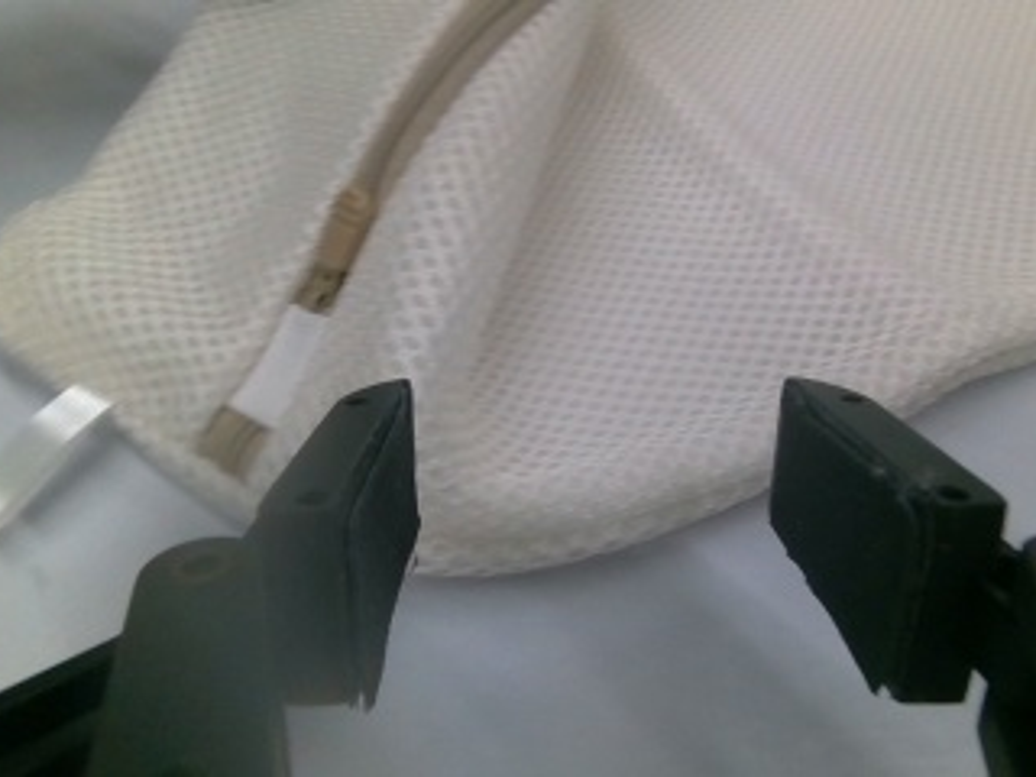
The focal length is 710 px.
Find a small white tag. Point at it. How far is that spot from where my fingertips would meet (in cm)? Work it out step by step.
Where the fingertips would meet: pixel (588, 429), depth ≈ 11.2 cm
Small white tag: pixel (30, 454), depth ≈ 15.5 cm
Ahead = object depth - fingertip depth = 15.5 - 11.2 = 4.3 cm
Right of the fingertips ≈ -12.0 cm
Down from the fingertips ≈ 0.8 cm
Straight-line distance = sqrt(ahead^2 + right^2 + down^2) = sqrt(4.3^2 + (-12.0)^2 + 0.8^2) = 12.8 cm
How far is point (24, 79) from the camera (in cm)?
24.9
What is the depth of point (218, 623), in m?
0.06
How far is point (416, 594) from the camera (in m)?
0.13
